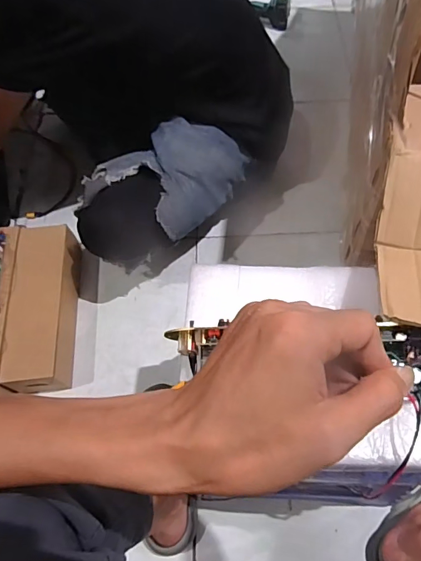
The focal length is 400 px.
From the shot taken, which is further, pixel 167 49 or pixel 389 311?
pixel 167 49

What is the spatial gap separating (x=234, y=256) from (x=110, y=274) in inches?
10.13

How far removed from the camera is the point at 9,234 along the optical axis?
82.1cm

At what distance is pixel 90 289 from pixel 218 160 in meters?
0.36

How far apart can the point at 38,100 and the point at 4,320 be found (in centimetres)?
61.7

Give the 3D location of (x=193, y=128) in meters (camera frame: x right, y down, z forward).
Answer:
(-0.024, -0.268, 0.763)

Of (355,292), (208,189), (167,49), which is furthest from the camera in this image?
(208,189)

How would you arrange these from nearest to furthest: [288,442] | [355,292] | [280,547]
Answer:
[288,442] < [355,292] < [280,547]

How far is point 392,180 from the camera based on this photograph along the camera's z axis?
405 millimetres

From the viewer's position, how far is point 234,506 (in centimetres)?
61.5

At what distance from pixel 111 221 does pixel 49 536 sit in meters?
0.56

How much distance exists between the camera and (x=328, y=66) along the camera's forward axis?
1.13m

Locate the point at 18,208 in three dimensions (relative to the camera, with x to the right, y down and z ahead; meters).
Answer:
(-0.419, -0.153, 0.964)

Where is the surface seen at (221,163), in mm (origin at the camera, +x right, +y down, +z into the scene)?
(24, -202, 741)

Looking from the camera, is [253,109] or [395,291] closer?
[395,291]

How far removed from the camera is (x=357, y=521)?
1.916 ft

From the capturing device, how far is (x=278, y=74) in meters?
0.81

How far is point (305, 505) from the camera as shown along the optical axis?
0.60 meters

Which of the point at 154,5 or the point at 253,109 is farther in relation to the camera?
the point at 253,109

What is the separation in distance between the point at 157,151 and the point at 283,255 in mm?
318

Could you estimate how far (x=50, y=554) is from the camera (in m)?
0.21

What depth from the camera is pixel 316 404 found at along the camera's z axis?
0.526 feet

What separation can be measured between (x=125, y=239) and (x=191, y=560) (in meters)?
0.53
